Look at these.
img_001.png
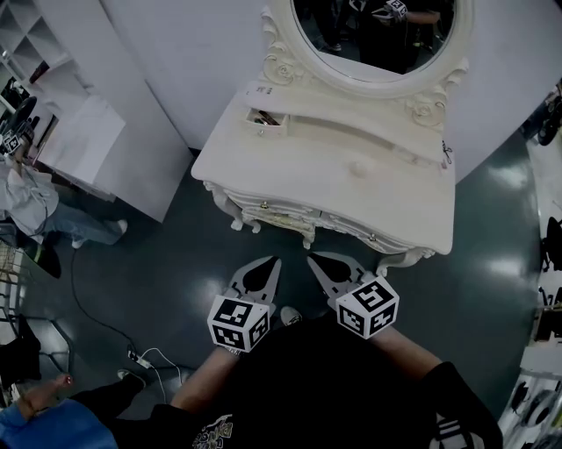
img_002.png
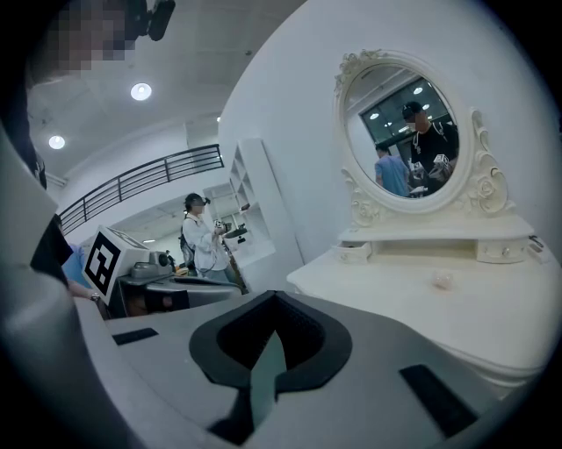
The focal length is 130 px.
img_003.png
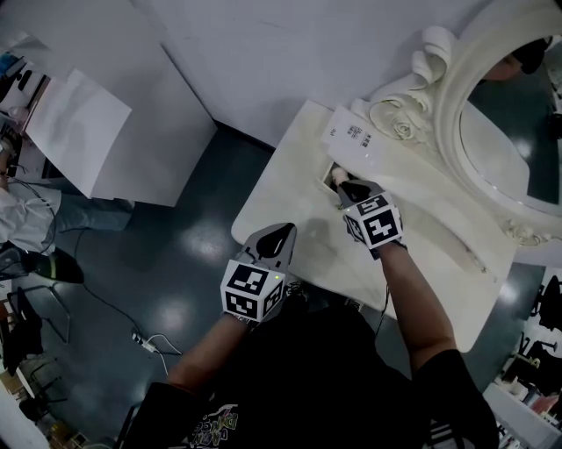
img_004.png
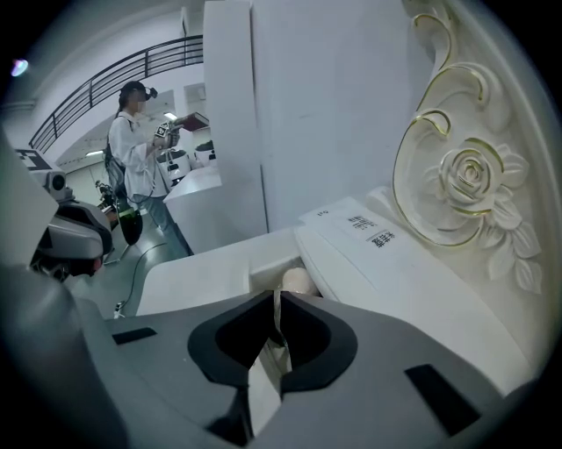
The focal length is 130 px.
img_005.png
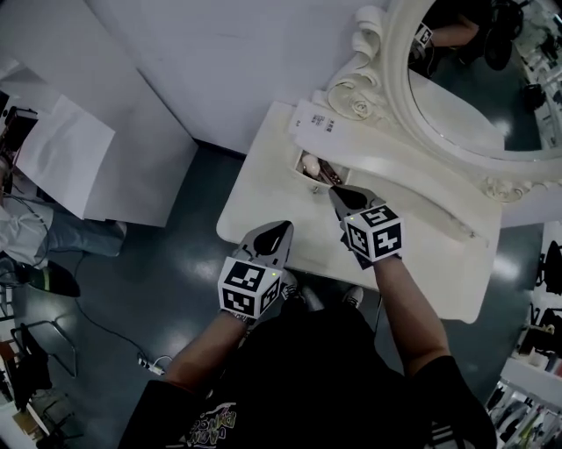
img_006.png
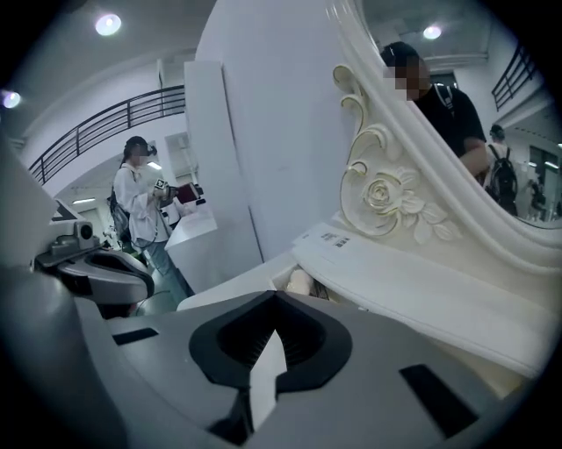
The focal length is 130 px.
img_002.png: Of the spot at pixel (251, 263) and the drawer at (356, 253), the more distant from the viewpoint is the spot at pixel (251, 263).
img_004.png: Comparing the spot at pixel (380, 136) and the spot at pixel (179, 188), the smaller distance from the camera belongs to the spot at pixel (380, 136).
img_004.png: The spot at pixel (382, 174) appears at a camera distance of 0.16m.
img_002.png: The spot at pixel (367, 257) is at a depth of 0.50m.
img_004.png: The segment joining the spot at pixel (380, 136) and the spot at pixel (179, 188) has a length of 1.06m.
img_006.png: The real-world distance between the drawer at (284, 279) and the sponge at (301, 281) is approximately 0.04m.
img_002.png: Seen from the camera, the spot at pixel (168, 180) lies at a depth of 2.74m.
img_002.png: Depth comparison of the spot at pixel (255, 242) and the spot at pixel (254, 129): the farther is the spot at pixel (255, 242).
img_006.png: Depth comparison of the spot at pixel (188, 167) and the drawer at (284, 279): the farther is the spot at pixel (188, 167).
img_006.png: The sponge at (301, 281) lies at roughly 0.21m from the camera.
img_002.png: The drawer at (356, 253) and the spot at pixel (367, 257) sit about 0.07m from each other.
